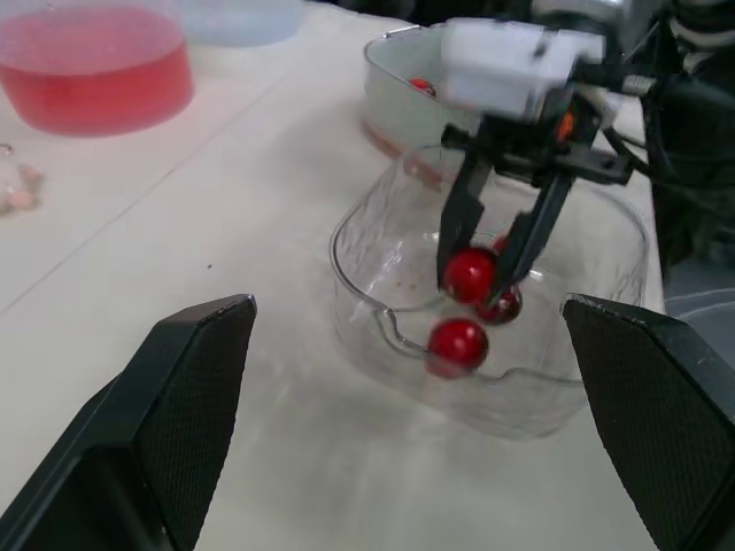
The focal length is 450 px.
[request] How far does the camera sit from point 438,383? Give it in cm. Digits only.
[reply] 25.3
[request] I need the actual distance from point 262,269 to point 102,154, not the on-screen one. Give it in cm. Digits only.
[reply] 19.9
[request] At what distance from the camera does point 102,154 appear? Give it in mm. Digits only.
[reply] 380
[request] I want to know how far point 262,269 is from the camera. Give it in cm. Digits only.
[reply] 30.4
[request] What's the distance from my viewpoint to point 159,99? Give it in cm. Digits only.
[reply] 40.6
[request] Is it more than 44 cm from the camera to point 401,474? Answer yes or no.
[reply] No.
